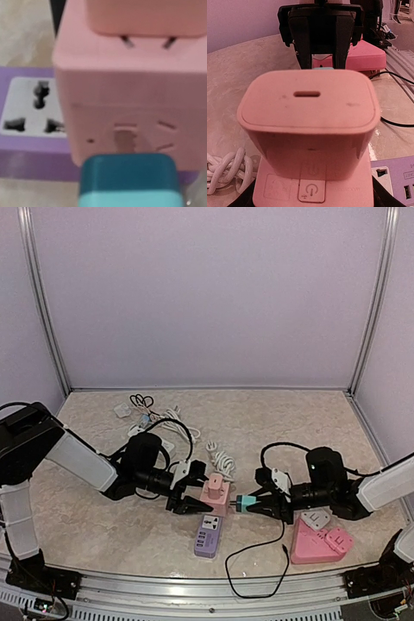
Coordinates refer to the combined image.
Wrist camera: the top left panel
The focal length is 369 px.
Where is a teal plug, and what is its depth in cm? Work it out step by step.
Position in the image: (129, 200)
Endpoints: (78, 200), (182, 200)
Span in the image = 182 - 78 = 104 px
Actual span ≈ 2.6 cm
Distance from the camera = focal length * actual span / span in the image = 369 * 2.6 / 104 = 9.2 cm
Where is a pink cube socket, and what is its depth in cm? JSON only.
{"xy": [147, 88], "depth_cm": 11.1}
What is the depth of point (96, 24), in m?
0.113
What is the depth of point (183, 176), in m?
0.167
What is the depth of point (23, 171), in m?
0.171
